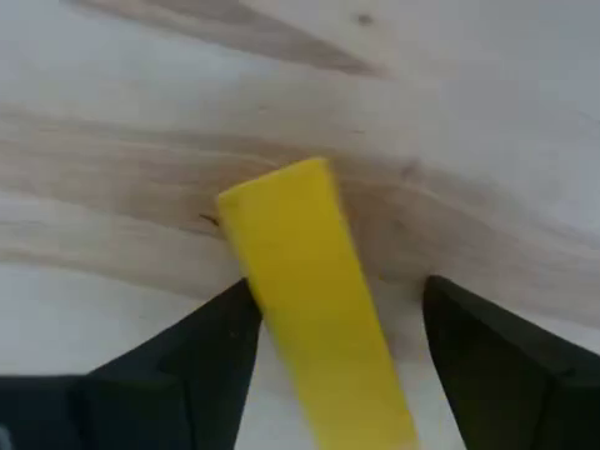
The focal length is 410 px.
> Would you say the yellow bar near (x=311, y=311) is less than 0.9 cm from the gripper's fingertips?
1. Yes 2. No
2
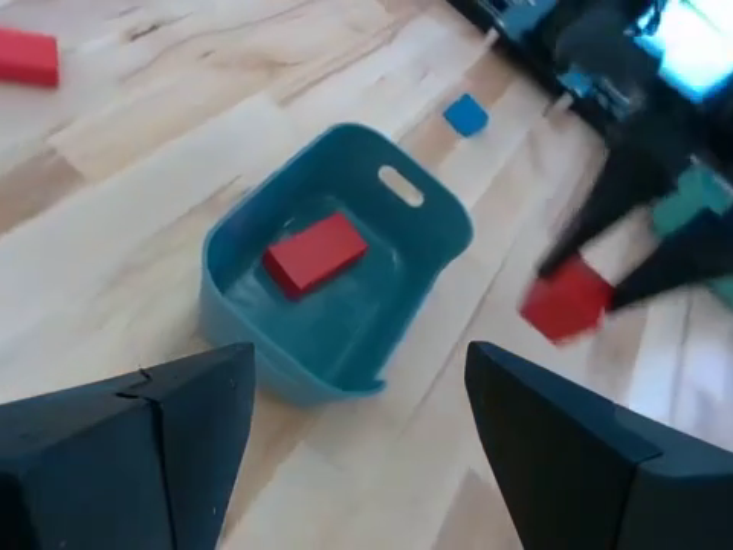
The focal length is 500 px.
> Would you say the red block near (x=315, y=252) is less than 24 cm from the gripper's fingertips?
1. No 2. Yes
2
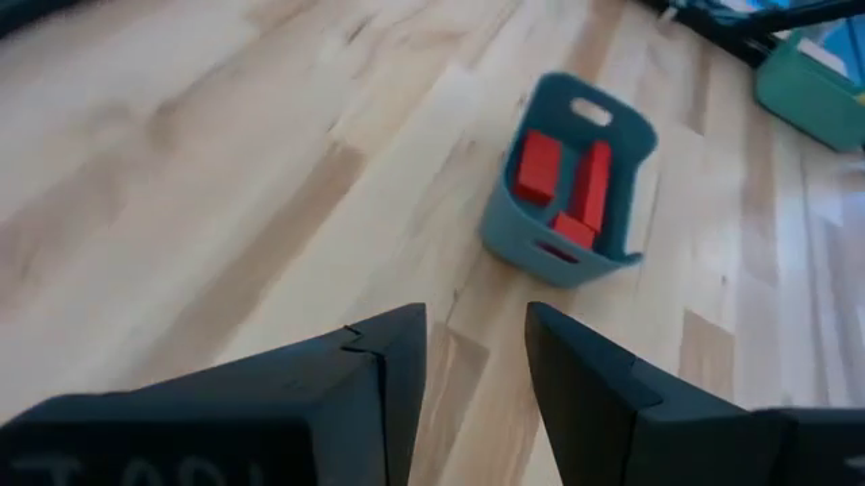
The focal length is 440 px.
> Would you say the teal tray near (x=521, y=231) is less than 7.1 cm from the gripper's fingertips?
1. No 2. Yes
1
